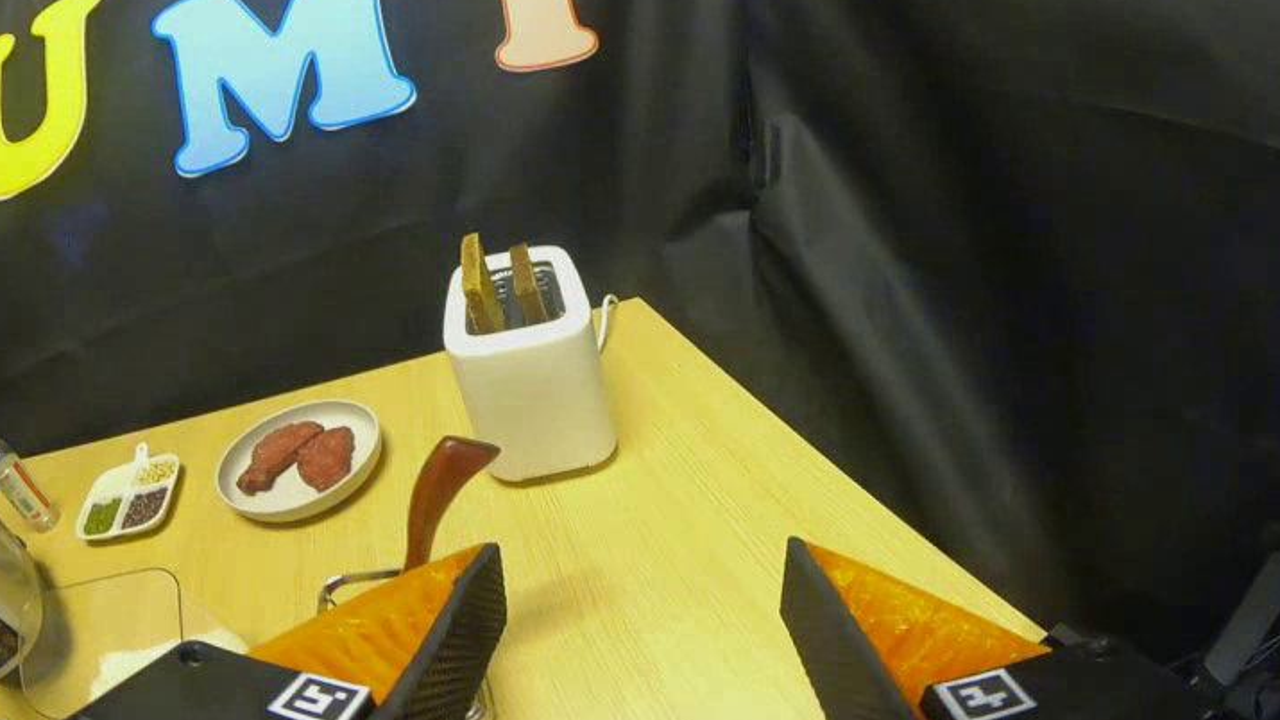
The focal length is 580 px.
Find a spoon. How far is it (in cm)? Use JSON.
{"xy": [435, 493], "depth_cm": 27.6}
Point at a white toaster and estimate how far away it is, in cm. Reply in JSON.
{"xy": [527, 368], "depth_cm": 42.8}
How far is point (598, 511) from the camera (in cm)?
43.5
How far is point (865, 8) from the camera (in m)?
0.66
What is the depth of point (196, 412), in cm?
65.8
